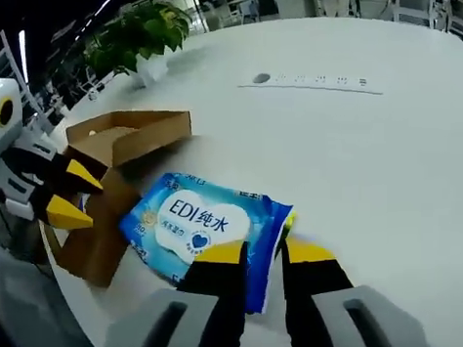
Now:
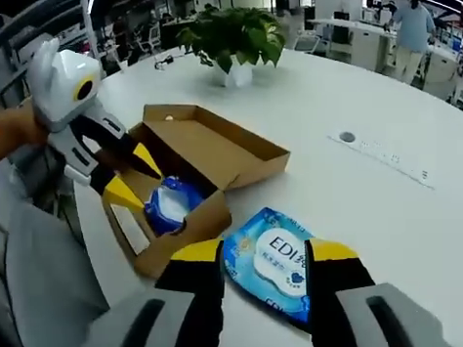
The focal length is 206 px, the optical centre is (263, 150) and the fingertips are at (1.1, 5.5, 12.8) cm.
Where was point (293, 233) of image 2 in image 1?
[194, 190]
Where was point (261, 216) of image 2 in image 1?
[162, 184]
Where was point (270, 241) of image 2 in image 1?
[170, 207]
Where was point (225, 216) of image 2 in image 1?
[130, 195]
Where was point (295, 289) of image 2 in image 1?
[197, 255]
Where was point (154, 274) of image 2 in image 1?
[87, 271]
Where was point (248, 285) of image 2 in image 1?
[157, 265]
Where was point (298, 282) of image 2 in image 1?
[201, 247]
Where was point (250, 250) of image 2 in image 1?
[153, 223]
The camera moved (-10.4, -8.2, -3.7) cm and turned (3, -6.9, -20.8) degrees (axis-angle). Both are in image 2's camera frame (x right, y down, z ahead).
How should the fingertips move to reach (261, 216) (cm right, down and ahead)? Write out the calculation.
Same point in image 1: (162, 184)
Lens distortion: too large to triangulate
Depth ≈ 28.3 cm
Right of the camera ≈ -0.4 cm
Down from the camera ≈ 9.4 cm
Offset = (right, down, depth) − fingertips = (-0.4, 9.4, 28.3) − (1.1, 5.5, 12.8) = (-1.5, 3.9, 15.5) cm
Between the fingers? no
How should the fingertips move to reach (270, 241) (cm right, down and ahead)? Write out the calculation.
Same point in image 1: (170, 207)
Lens distortion: too large to triangulate
Depth ≈ 25.0 cm
Right of the camera ≈ 0.8 cm
Down from the camera ≈ 11.9 cm
Offset = (right, down, depth) − fingertips = (0.8, 11.9, 25.0) − (1.1, 5.5, 12.8) = (-0.3, 6.4, 12.2) cm
Between the fingers? no
